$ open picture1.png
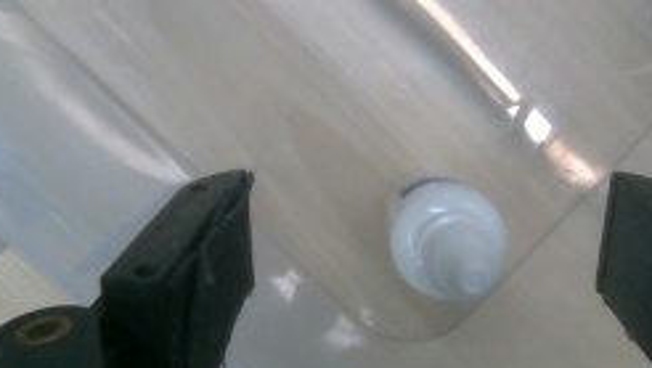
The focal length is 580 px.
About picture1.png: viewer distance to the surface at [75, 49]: 20 cm
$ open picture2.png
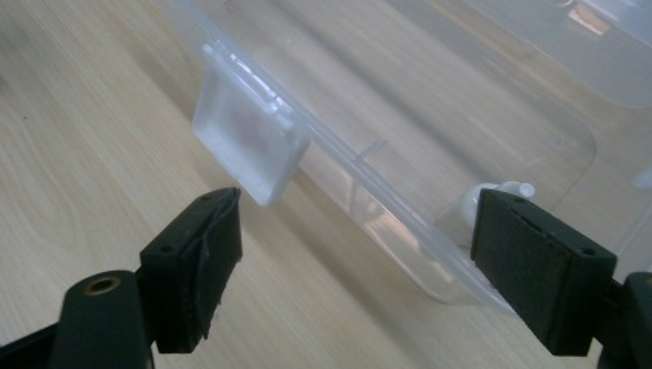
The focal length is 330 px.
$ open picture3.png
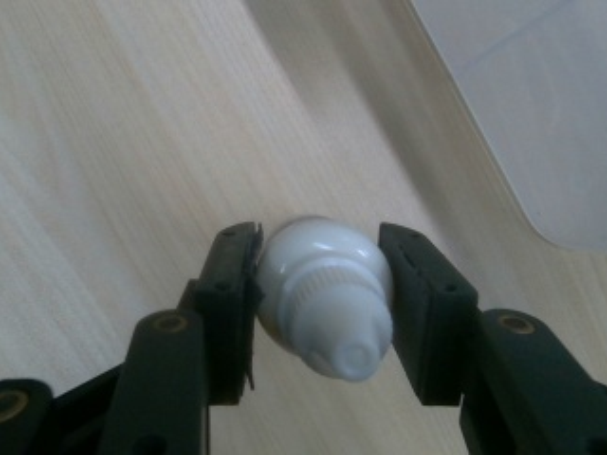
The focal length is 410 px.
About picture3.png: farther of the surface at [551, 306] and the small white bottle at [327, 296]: The surface at [551, 306]
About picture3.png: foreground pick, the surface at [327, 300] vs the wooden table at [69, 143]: The surface at [327, 300]
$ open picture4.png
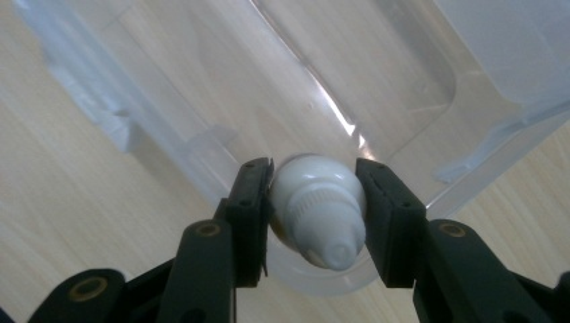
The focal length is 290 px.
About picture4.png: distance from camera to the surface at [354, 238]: 7 cm
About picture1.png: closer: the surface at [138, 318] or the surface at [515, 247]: The surface at [138, 318]
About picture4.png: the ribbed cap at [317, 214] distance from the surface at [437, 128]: 20 cm
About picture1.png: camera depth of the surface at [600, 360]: 21 cm
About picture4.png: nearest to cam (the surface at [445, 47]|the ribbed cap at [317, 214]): The ribbed cap at [317, 214]
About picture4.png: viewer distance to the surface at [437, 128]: 24 cm
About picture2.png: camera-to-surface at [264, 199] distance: 18 cm
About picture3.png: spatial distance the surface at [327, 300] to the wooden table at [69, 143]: 12 cm
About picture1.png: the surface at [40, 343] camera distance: 7 cm
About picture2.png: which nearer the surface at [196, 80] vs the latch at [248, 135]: The latch at [248, 135]
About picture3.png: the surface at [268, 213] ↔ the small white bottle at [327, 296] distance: 9 cm
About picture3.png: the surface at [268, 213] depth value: 16 cm
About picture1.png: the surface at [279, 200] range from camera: 21 cm
